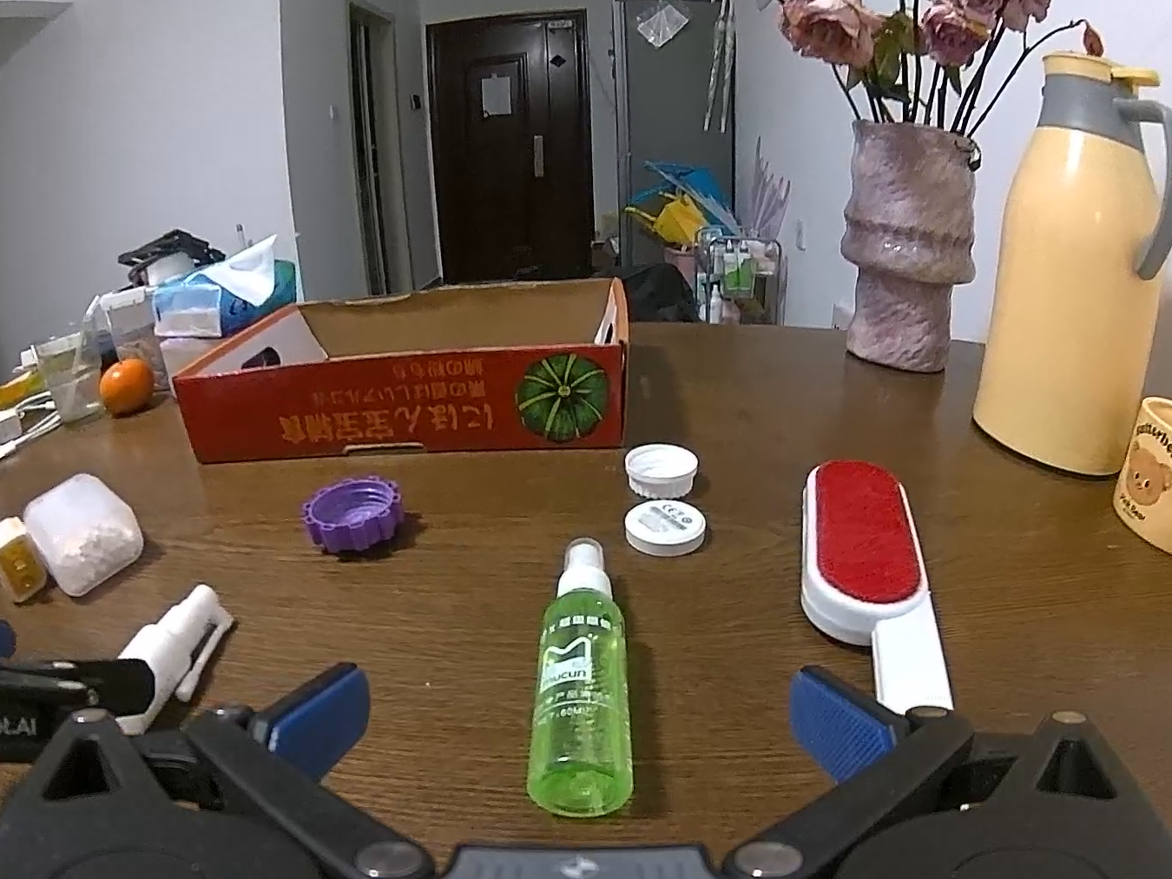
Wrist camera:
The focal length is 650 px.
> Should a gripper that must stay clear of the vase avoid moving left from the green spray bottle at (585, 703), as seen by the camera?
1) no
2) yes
1
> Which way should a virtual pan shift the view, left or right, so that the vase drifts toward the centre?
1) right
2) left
1
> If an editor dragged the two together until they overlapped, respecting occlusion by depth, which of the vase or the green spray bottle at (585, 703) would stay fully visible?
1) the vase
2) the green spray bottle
2
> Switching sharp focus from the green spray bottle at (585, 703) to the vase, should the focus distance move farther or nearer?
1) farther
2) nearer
1
